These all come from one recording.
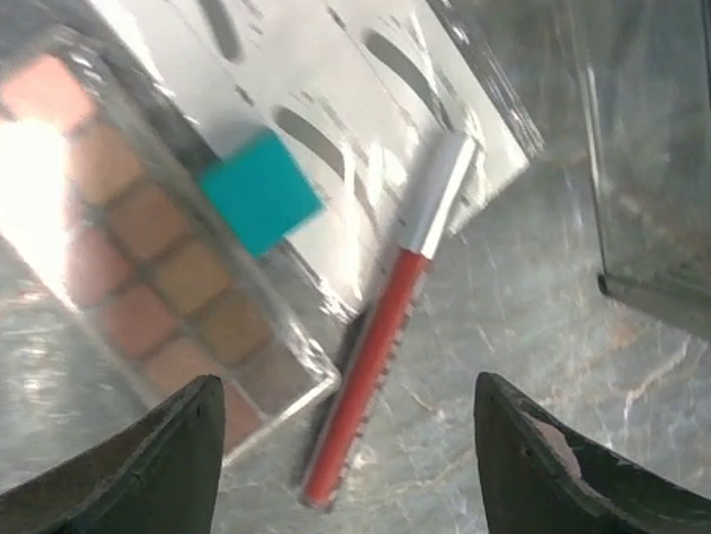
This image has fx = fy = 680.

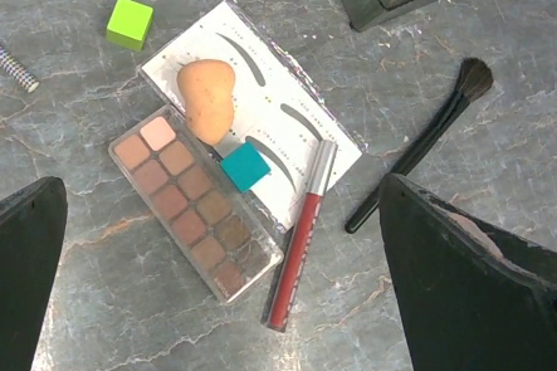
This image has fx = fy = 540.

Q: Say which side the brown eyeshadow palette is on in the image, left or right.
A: left
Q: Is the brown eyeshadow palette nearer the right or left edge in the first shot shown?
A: left
